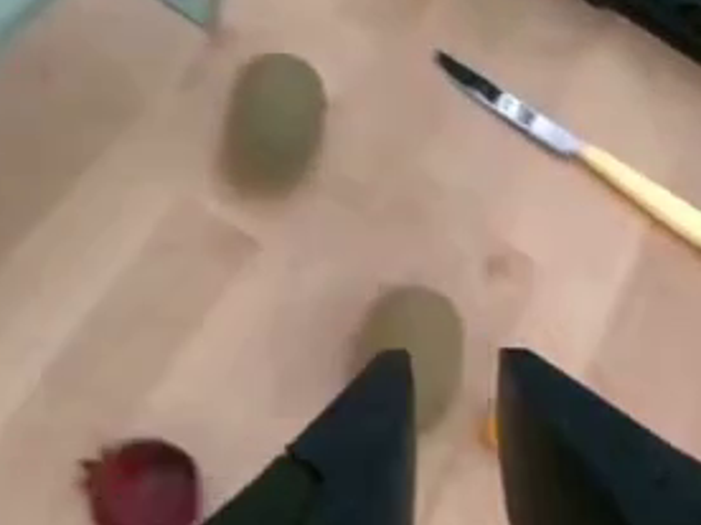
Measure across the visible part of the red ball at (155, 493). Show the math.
True size ≈ 4.7 cm
Edge pixels: (85, 493), (201, 493)
Apparent size = 201 - 85 = 116 px
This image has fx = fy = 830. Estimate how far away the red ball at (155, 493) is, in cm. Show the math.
Distance = focal length * true size / apparent size = 830 * 4.7 / 116 = 33.6 cm
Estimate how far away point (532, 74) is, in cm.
51.7
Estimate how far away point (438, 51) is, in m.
0.503
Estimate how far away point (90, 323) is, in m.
0.391
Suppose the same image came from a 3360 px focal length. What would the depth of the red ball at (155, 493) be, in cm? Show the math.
Distance = focal length * true size / apparent size = 3360 * 4.7 / 116 = 136.1 cm
